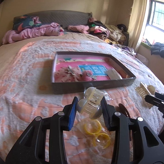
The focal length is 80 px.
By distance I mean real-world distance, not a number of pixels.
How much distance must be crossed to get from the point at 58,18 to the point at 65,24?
0.261 metres

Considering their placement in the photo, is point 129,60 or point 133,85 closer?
point 133,85

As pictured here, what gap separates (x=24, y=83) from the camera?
208mm

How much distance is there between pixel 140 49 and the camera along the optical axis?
132.4 cm

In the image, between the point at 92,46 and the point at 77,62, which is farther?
the point at 92,46

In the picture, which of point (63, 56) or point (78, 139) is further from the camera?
point (63, 56)

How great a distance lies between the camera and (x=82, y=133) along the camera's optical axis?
0.434 feet

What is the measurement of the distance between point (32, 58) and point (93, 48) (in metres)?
0.466

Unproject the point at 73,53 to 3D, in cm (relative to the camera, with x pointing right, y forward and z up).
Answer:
(-4.2, 36.5, 14.0)

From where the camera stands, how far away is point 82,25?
141.1 centimetres

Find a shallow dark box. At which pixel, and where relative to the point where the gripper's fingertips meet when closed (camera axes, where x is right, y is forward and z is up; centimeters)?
(92,84), offset (1.9, 7.8, 2.4)

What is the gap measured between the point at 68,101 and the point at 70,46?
19.32 inches

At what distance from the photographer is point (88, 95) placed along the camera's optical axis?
109mm

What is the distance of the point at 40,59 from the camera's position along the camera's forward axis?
34.1cm

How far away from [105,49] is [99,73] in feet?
1.562

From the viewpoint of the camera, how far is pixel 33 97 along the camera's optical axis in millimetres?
172

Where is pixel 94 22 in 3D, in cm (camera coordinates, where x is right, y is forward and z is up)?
(25.5, 144.1, 143.7)

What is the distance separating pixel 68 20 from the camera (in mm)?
1464
